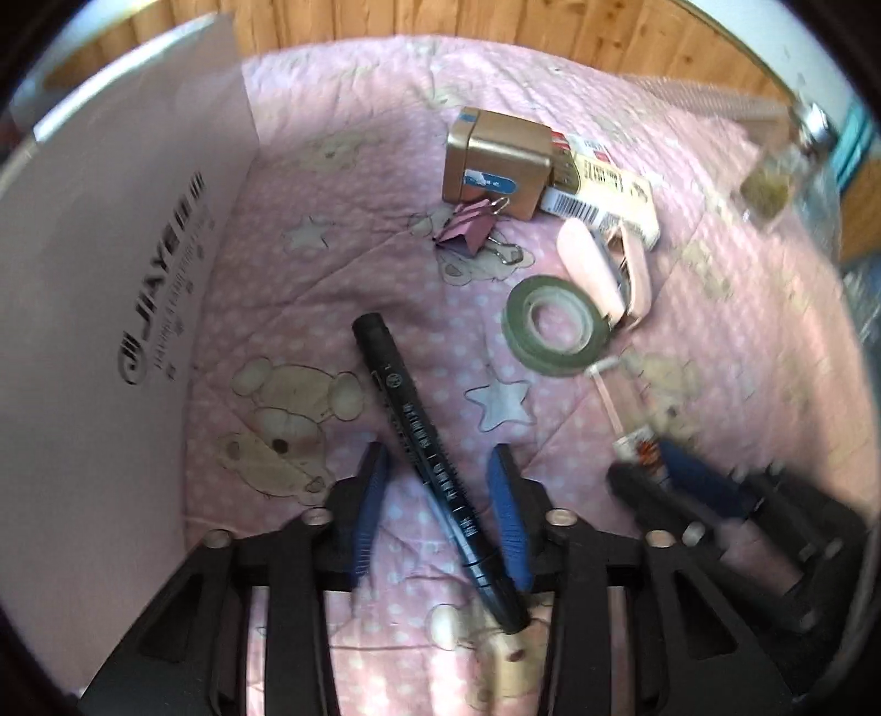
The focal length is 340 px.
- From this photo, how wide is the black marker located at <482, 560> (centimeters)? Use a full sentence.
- The true width of the black marker located at <482, 560> is 1.2 cm.
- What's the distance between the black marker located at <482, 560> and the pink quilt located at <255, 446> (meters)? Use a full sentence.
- The distance separating the black marker located at <482, 560> and the pink quilt located at <255, 446> is roughly 0.096 m.
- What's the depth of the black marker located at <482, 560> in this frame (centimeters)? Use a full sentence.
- From the viewpoint of this photo, the black marker located at <482, 560> is 10.3 cm away.
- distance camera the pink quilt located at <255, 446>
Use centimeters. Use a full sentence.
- Looking through the camera, the pink quilt located at <255, 446> is about 12.0 cm away.
